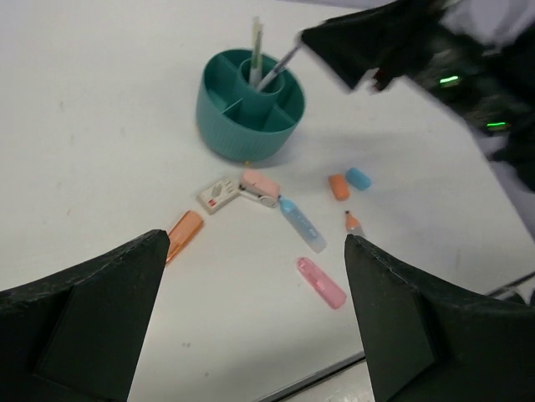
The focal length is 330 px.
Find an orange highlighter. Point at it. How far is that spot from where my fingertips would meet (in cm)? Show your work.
Where the fingertips would meet: at (254, 240), depth ≈ 14.9 cm
Orange highlighter: at (190, 224), depth ≈ 42.4 cm
Ahead = object depth - fingertip depth = 42.4 - 14.9 = 27.5 cm
Right of the fingertips ≈ -9.4 cm
Down from the fingertips ≈ 0.9 cm
Total distance = sqrt(ahead^2 + right^2 + down^2) = sqrt(27.5^2 + (-9.4)^2 + 0.9^2) = 29.1 cm
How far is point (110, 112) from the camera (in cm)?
46.5
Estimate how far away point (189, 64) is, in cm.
54.8
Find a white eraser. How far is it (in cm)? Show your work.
Position in the image: (221, 192)
Opposite edges: (212, 183), (226, 204)
Apparent span = sqrt((226 - 212)^2 + (204 - 183)^2) = 25 px
Actual span ≈ 3.5 cm
Depth = focal length * actual span / apparent span = 330 * 3.5 / 25 = 46.2 cm
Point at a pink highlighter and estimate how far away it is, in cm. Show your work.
Position in the image: (329, 291)
Opposite edges: (298, 260), (342, 304)
Apparent span = sqrt((342 - 298)^2 + (304 - 260)^2) = 62 px
Actual span ≈ 8.6 cm
Depth = focal length * actual span / apparent span = 330 * 8.6 / 62 = 45.8 cm
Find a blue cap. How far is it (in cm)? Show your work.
Position in the image: (355, 177)
Opposite edges: (347, 172), (367, 187)
Apparent span = sqrt((367 - 347)^2 + (187 - 172)^2) = 25 px
Actual span ≈ 4.2 cm
Depth = focal length * actual span / apparent span = 330 * 4.2 / 25 = 55.4 cm
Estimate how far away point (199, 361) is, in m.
0.376
